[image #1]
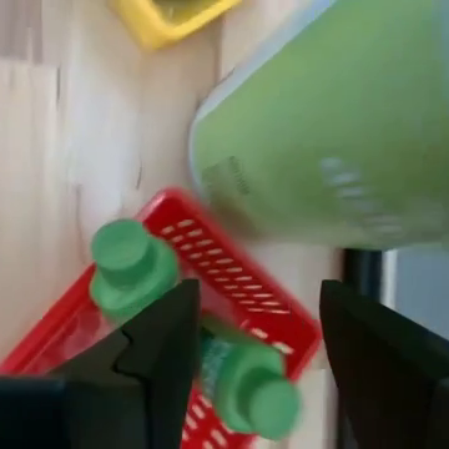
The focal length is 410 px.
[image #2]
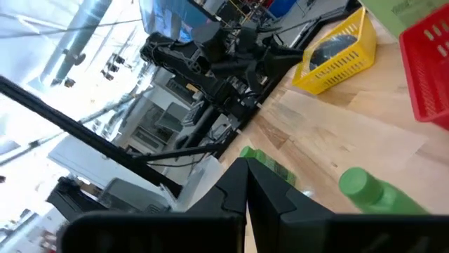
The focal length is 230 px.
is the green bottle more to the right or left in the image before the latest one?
left
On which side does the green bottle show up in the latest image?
right
